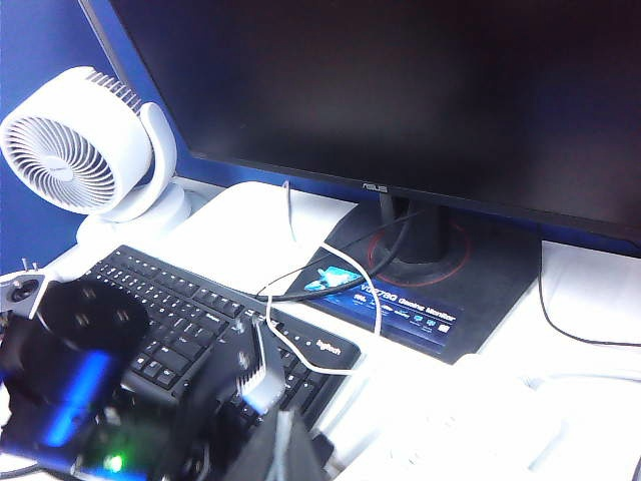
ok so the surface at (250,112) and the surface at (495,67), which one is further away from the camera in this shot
the surface at (250,112)
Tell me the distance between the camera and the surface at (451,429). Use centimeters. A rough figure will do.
approximately 36 cm
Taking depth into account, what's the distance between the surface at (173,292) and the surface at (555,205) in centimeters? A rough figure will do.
approximately 46 cm
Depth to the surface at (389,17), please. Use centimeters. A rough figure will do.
approximately 32 cm
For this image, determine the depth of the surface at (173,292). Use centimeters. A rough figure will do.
approximately 59 cm
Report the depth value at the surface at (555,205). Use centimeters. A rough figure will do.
approximately 35 cm
